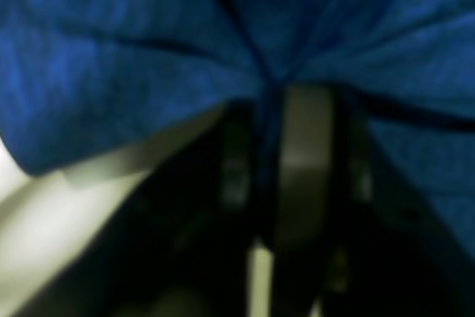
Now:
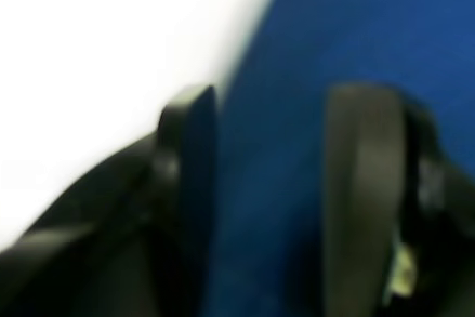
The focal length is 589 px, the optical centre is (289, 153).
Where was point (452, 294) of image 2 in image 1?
on the gripper
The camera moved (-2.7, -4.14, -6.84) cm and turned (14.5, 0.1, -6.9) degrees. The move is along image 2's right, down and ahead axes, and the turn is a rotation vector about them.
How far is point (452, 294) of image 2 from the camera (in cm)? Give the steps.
Match in image 1: it moves with the camera, so can't triangulate
Estimated depth: about 8.6 cm
